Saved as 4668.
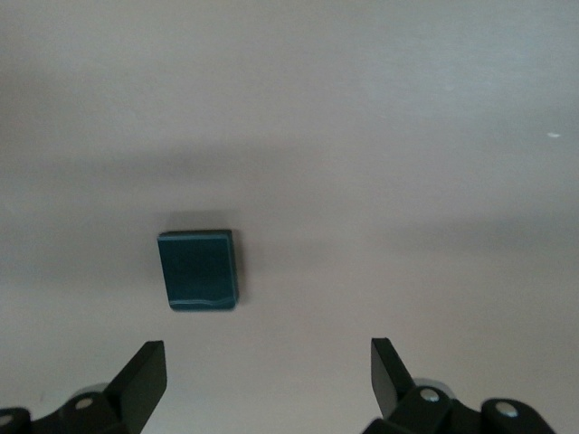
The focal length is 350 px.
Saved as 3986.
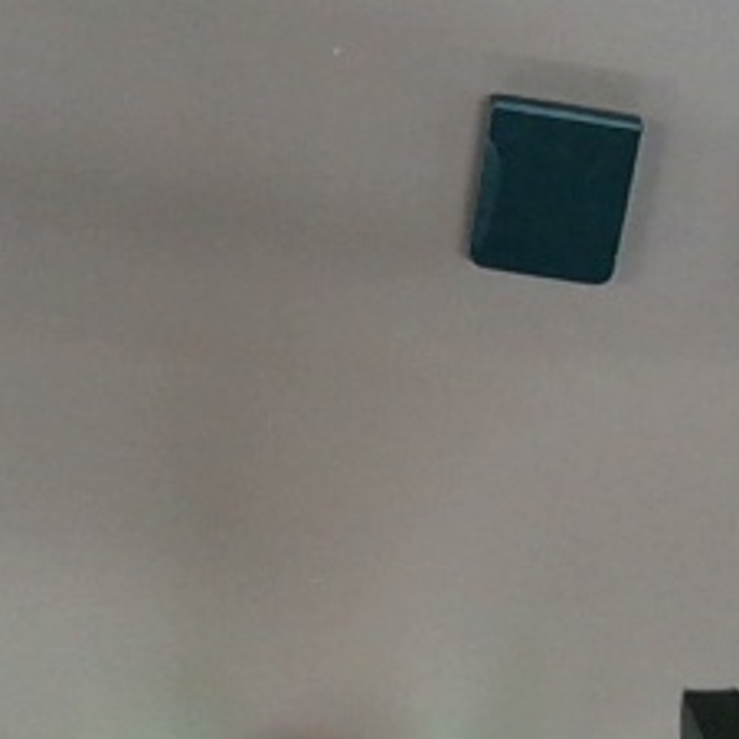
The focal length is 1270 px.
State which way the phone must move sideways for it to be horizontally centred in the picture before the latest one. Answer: right
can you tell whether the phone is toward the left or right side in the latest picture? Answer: right
